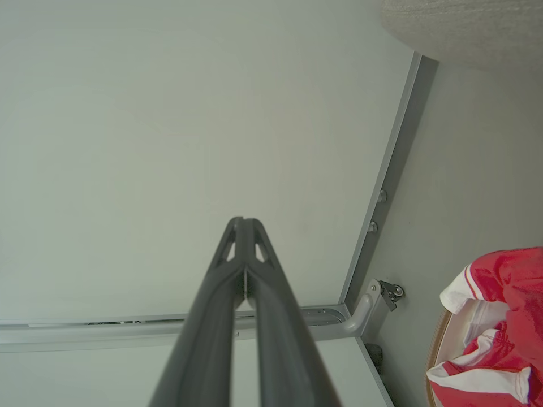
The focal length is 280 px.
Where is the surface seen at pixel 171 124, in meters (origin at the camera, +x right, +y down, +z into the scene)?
(-0.215, -0.171, 0.576)

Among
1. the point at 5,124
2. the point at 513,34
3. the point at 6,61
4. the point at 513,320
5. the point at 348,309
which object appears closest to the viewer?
the point at 513,34

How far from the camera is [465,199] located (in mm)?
590

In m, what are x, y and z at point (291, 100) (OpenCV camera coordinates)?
(0.042, -0.223, 0.605)

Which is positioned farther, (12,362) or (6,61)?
(12,362)

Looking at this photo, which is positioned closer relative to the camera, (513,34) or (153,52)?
(513,34)

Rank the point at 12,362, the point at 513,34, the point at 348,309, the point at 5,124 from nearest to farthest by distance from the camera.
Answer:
1. the point at 513,34
2. the point at 5,124
3. the point at 12,362
4. the point at 348,309

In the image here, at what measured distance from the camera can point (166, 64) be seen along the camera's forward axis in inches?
20.45

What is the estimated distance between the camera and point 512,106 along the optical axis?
497mm

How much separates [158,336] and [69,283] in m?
0.299

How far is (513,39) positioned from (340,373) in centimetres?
79.3

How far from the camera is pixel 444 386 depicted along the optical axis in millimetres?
424

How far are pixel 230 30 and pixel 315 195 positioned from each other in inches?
16.80

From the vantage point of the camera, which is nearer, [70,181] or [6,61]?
[6,61]

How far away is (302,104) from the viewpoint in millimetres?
616

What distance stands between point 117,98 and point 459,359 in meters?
0.750

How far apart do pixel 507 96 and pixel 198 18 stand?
1.837ft

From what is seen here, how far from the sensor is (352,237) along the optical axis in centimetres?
83.7

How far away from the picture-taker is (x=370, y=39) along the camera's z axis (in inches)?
22.68

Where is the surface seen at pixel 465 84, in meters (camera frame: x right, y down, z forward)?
(0.381, -0.235, 0.581)

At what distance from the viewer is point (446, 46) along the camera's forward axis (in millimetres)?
255

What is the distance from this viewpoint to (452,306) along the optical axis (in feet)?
1.400

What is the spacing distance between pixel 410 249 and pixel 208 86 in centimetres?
62.7
